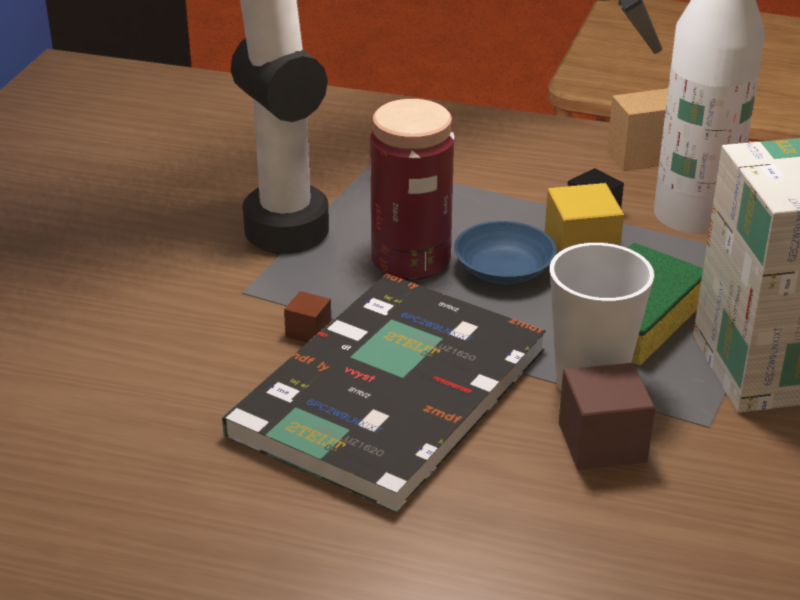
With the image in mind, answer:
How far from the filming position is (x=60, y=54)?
1611 millimetres

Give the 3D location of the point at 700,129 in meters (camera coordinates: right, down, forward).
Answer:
(0.264, -0.150, 1.242)

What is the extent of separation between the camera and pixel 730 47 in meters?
1.195

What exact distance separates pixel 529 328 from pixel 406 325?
100 millimetres

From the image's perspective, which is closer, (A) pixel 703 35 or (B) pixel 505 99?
(A) pixel 703 35

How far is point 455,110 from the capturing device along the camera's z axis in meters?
1.501

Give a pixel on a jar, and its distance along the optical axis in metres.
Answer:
[411,188], 1.177 metres

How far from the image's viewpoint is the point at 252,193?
1290 millimetres

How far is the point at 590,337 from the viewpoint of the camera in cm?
105.5

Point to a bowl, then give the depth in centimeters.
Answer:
[505, 251], 126.8 centimeters

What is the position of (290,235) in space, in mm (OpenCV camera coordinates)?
(-97, -57, 1256)

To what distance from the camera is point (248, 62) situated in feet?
3.914

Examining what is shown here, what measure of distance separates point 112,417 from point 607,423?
0.376m

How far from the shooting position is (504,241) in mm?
1272

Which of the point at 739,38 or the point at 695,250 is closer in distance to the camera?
the point at 739,38

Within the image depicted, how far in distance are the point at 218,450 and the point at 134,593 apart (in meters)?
0.149

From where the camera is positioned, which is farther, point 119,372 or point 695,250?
point 695,250

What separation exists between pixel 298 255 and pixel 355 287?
0.073 metres

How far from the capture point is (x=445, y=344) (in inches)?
44.43
